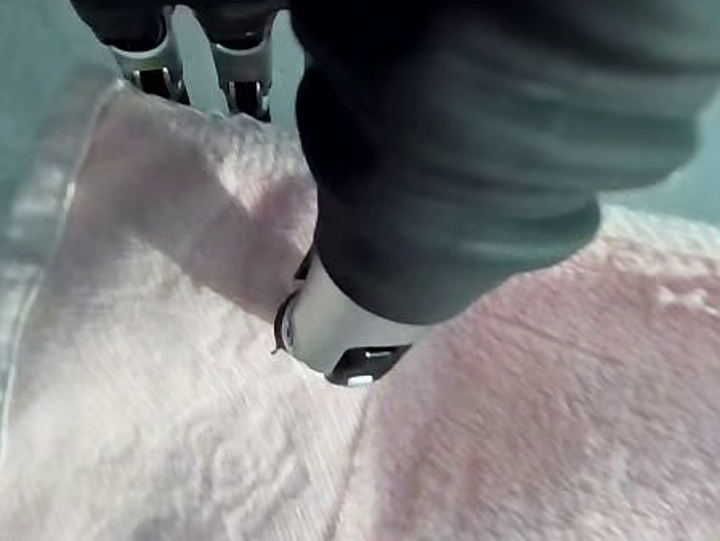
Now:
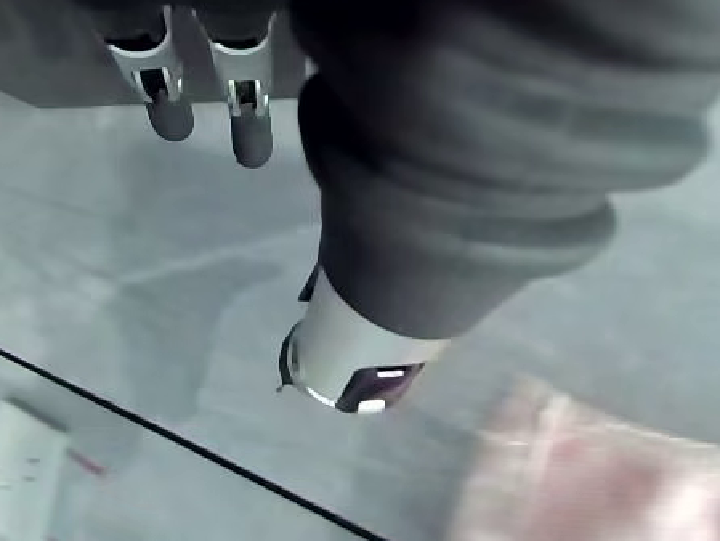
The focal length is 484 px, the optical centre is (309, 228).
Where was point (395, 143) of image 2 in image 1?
on the gripper
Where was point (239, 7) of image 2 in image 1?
on the gripper
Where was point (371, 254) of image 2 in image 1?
on the gripper
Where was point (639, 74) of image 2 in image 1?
on the gripper
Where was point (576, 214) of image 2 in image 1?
on the gripper
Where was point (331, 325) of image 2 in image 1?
on the gripper
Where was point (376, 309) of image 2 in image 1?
on the gripper
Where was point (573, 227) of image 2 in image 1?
on the gripper
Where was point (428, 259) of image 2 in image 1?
on the gripper
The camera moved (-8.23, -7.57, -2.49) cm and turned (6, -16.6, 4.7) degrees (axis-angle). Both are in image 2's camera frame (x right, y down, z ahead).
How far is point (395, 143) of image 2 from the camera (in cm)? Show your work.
In image 1: it moves with the camera, so can't triangulate
Estimated depth ≈ 6.0 cm
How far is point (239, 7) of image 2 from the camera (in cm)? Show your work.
In image 1: it moves with the camera, so can't triangulate
Estimated depth ≈ 9.6 cm
